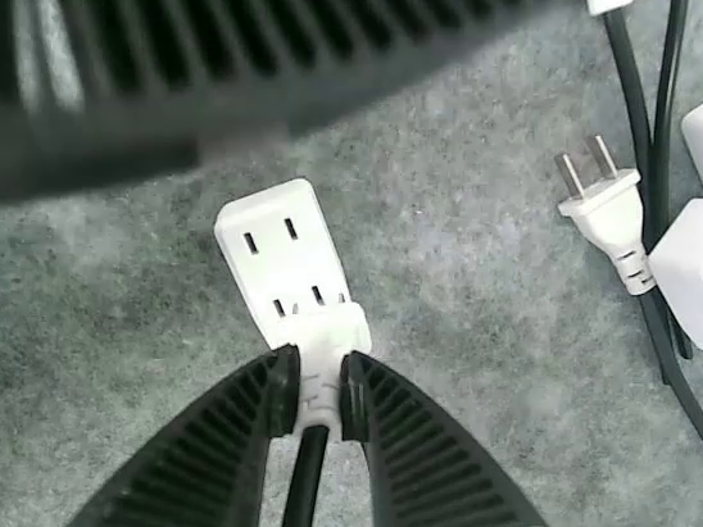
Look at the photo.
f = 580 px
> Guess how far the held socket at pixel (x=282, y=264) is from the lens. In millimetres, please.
Close to 160 millimetres.
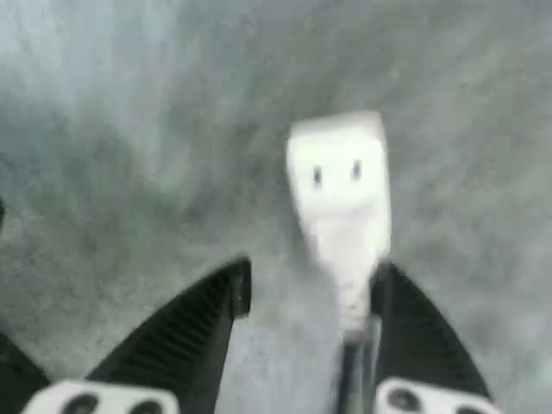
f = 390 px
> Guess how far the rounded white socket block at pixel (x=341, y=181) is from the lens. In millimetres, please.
Close to 122 millimetres.
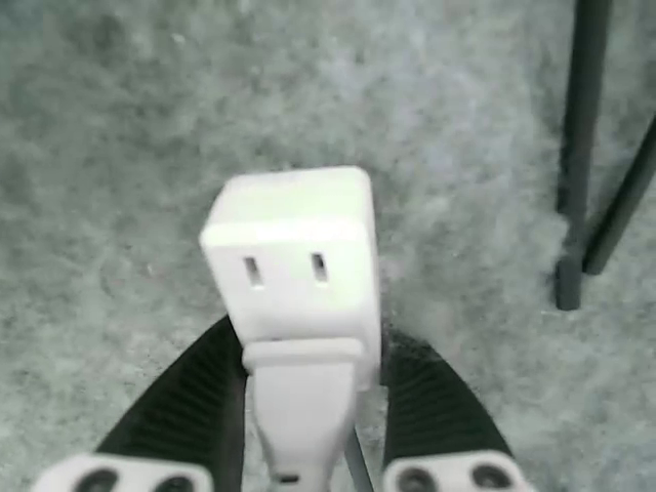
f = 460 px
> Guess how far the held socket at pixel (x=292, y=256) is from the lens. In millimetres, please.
Close to 92 millimetres.
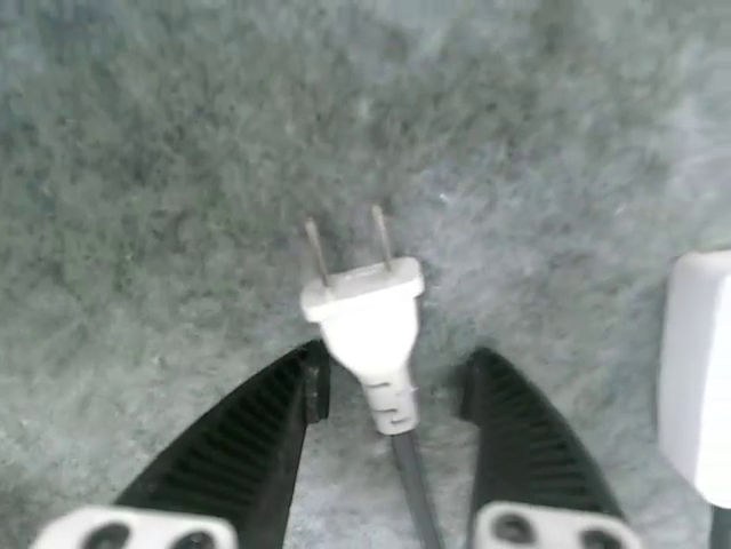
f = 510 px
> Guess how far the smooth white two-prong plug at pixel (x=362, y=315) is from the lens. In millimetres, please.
Close to 111 millimetres.
